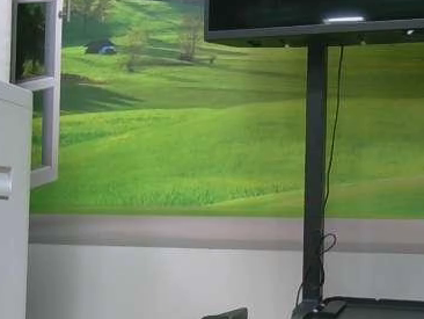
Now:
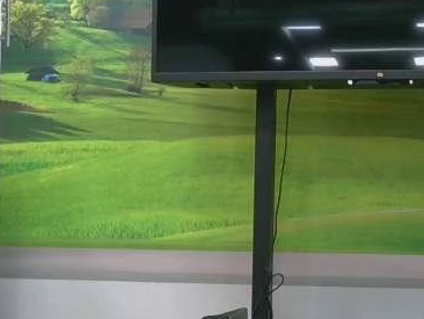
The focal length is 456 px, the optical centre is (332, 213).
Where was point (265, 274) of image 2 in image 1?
[317, 234]
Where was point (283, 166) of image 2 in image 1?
[333, 130]
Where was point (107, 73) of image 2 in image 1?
[160, 43]
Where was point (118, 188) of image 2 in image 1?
[171, 156]
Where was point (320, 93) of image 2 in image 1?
[372, 53]
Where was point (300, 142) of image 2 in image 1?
[352, 105]
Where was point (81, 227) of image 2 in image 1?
[136, 195]
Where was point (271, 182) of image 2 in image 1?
[323, 143]
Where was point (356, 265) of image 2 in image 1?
[409, 230]
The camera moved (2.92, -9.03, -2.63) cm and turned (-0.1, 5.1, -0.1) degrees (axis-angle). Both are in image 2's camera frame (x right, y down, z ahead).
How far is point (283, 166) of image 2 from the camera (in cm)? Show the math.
Same point in image 1: (333, 130)
Lens distortion: small
With the camera's turn undone = (333, 130) rotated by (0.1, -5.1, 0.1) degrees = (292, 129)
Disparity in y = 129 − 166 = -37 px
Pixels from centre = 129 − 213 = -84 px
Depth = (focal length × move down − pixels from centre × move ahead) / disparity = (456 × (-9.03) − (-84) × (-2.63)) / (-37) = (-4117.68 − 220.92) / (-37) = -4338.6 / (-37) = 117.3 cm
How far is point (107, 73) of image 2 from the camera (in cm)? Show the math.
Same point in image 1: (160, 43)
Lens distortion: small
With the camera's turn undone = (160, 43) rotated by (0.1, -5.1, 0.1) degrees = (112, 35)
Disparity in y = 35 − 73 = -38 px
Pixels from centre = 35 − 213 = -178 px
Depth = (focal length × move down − pixels from centre × move ahead) / disparity = (456 × (-9.03) − (-178) × (-2.63)) / (-38) = (-4117.68 − 468.14) / (-38) = -4585.82 / (-38) = 120.7 cm
